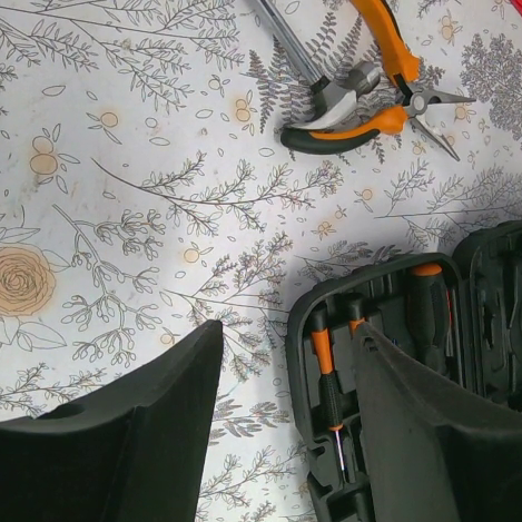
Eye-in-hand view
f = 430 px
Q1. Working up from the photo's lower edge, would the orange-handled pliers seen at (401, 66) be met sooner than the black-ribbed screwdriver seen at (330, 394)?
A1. no

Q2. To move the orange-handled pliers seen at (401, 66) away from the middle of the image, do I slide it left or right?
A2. right

